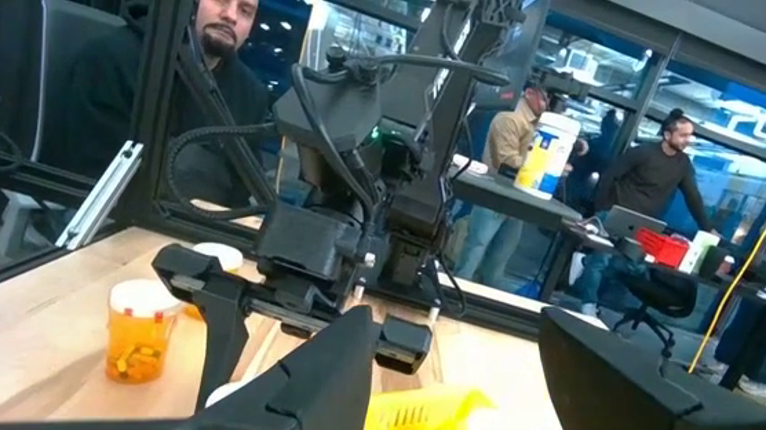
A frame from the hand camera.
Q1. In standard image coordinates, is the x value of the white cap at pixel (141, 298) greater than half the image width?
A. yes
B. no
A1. B.

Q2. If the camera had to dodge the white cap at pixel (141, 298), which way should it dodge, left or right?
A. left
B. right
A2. B.

